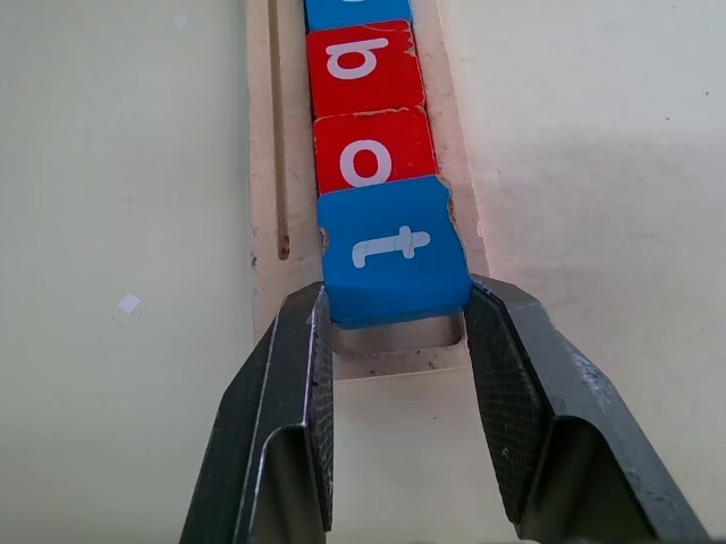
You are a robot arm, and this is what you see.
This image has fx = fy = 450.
From the camera's viewpoint, is the point at column 382, row 348 closer in than the point at column 303, row 112?
(A) No
(B) Yes
(B)

Report the depth value at the point at column 486, row 385.
(A) 8.3 centimeters
(B) 3.9 centimeters
(A)

How far from the camera would you say the point at column 486, row 422 is?
(A) 14.8 centimeters
(B) 8.4 centimeters
(C) 4.7 centimeters
(B)

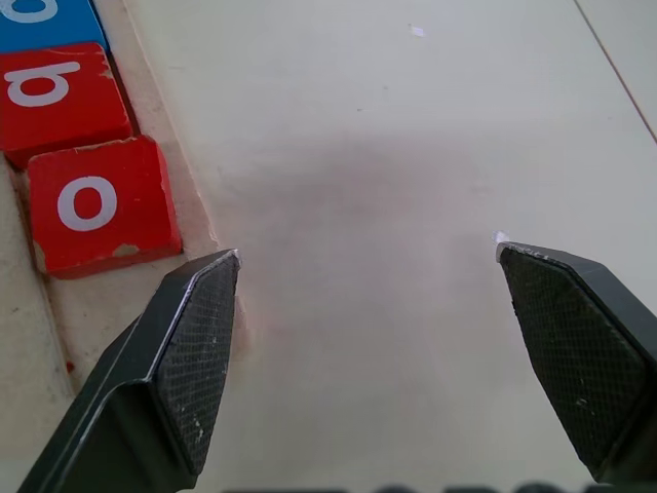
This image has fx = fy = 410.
From the camera's viewpoint, is the point at column 143, row 241 closer in than the point at column 567, row 376?
(A) No
(B) Yes
(A)

Report the depth value at the point at column 621, row 348.
(A) 1.0 centimeters
(B) 3.3 centimeters
(C) 6.0 centimeters
(D) 1.8 centimeters
(C)

How far from the camera would you say the point at column 284, row 190 is?
(A) 19.6 centimeters
(B) 12.6 centimeters
(B)

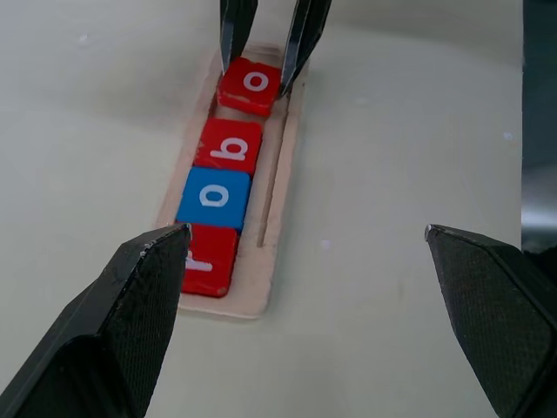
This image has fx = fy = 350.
From the camera's viewpoint, is the point at column 514, row 70 closer in than the point at column 361, row 191?
(A) Yes
(B) No
(B)

Report the depth value at the point at column 201, row 234.
(A) 35.0 centimeters
(B) 7.3 centimeters
(C) 3.4 centimeters
(D) 16.0 centimeters
(D)

How far from the camera would you say the point at column 339, row 151 is?
(A) 12.3 centimeters
(B) 19.3 centimeters
(B)

